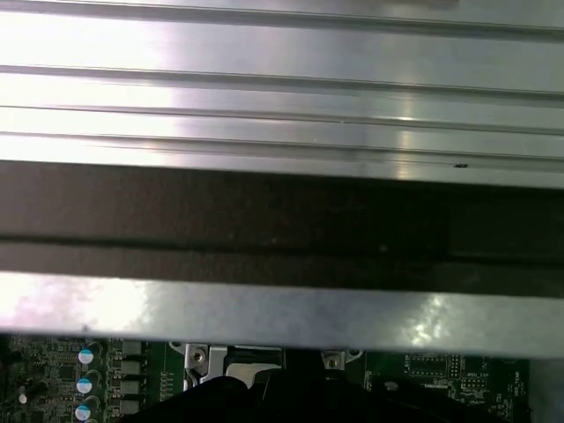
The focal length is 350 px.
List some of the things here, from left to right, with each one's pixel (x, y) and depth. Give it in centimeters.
1. silver aluminum rail: [45, 303], 3.7 cm
2. green circuit board: [55, 380], 18.4 cm
3. silver aluminum rail: [451, 91], 21.9 cm

